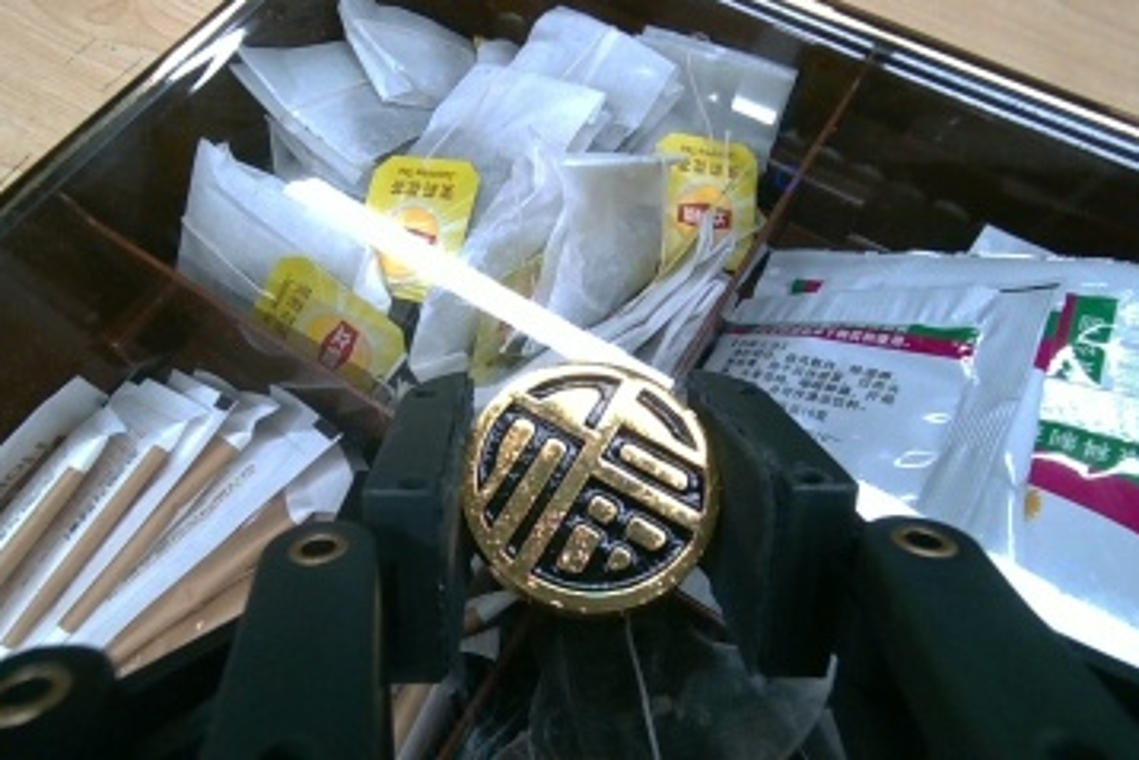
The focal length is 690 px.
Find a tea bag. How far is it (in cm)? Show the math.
Location: (415, 55)
Edge pixels: (347, 37), (457, 79)
Apparent size = √((457 - 347)² + (79 - 37)²) = 118 px
Physical size ≈ 2.9 cm
Depth = focal length · physical size / apparent size = 690 · 2.9 / 118 = 17.0 cm
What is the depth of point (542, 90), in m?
0.15
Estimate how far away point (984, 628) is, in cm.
5.5
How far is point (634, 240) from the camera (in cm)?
15.0
